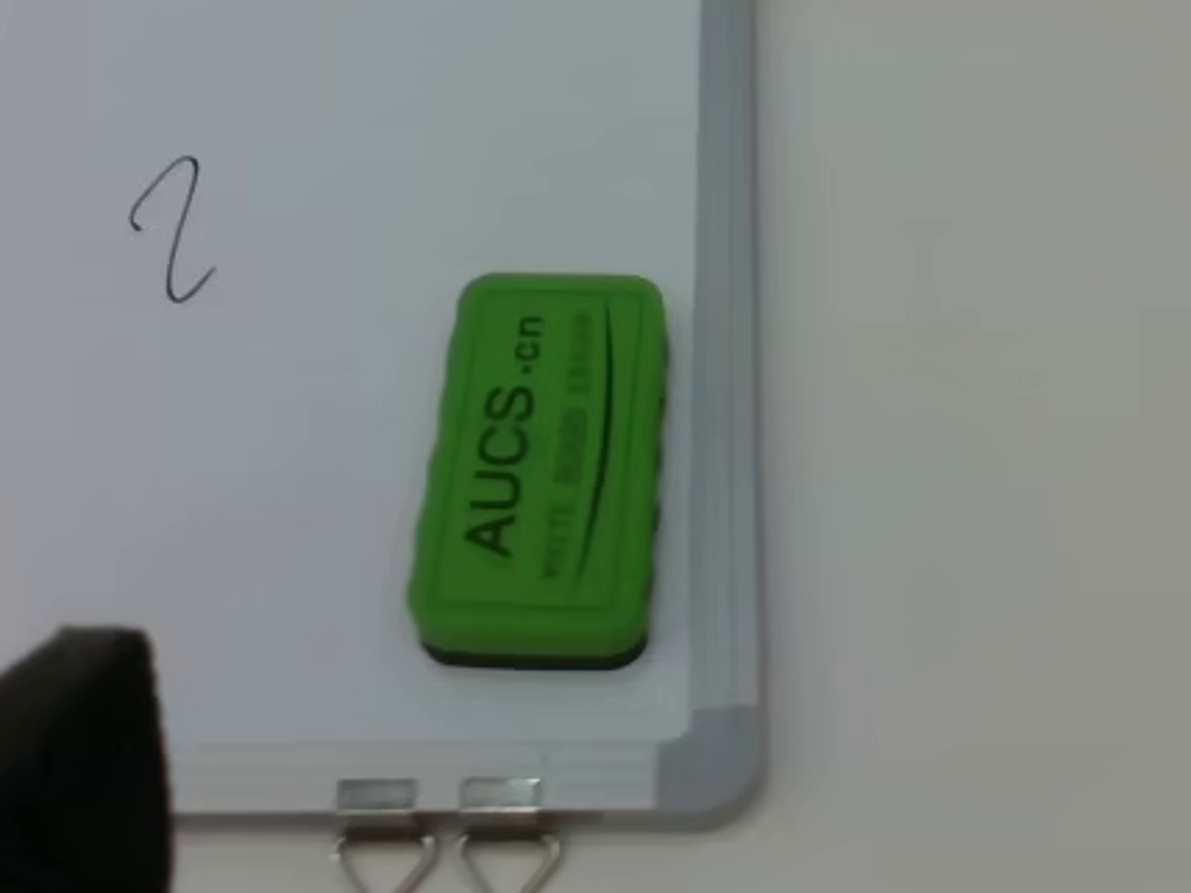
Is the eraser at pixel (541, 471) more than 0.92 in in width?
Yep

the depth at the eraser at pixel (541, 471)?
About 17.1 in

